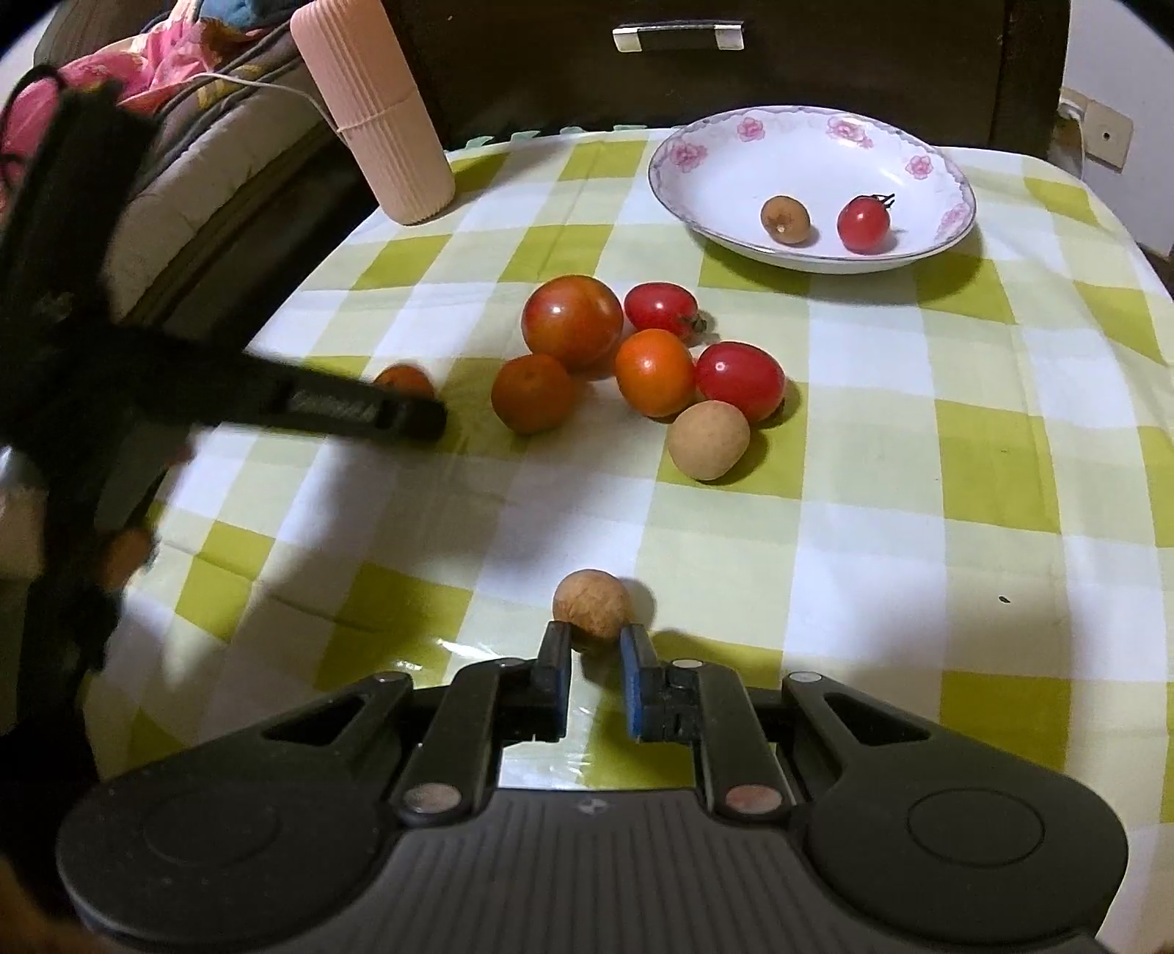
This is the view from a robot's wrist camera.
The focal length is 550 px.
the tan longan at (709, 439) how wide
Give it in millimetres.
31 mm

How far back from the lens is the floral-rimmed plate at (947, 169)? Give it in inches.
9 in

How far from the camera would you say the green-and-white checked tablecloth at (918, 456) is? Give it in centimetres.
19 cm

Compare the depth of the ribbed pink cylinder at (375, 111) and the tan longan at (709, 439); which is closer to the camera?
the tan longan

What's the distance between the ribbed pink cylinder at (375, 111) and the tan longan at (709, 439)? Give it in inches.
12 in

